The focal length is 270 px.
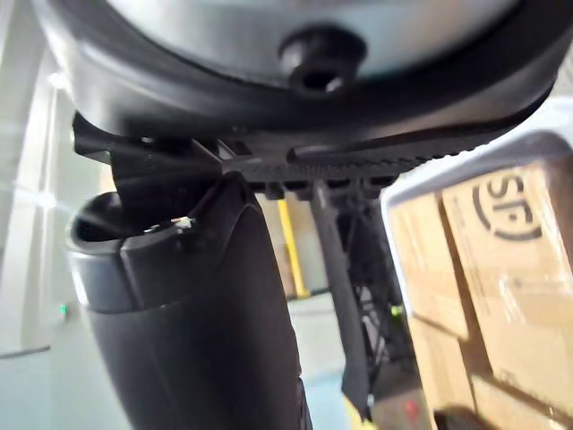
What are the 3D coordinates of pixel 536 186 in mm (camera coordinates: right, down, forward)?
(231, -30, 255)

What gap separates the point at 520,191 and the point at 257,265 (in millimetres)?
310

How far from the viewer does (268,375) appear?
0.239 ft

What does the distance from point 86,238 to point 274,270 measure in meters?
0.048

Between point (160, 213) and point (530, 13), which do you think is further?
point (160, 213)

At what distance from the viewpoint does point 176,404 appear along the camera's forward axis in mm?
62

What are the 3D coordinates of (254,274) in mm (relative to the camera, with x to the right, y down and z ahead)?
(-10, 15, 71)

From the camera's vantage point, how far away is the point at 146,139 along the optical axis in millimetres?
62

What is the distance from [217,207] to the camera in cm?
6.5

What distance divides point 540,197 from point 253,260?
1.005 feet

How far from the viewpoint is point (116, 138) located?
6.3 cm

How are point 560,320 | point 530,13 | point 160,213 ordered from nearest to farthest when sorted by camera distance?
point 530,13, point 160,213, point 560,320

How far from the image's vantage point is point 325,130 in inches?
2.32

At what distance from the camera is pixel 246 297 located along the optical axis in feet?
0.217

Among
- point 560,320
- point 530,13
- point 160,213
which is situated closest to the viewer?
point 530,13

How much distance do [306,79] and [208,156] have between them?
0.031 meters

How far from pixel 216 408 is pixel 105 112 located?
0.071 meters

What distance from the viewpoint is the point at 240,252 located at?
0.222 ft

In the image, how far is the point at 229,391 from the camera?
0.212 ft

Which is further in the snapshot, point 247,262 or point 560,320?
point 560,320

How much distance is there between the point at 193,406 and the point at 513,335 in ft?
1.198

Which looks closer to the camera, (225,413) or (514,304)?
(225,413)

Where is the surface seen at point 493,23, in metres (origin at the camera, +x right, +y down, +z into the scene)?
(0.036, -0.035, 0.047)
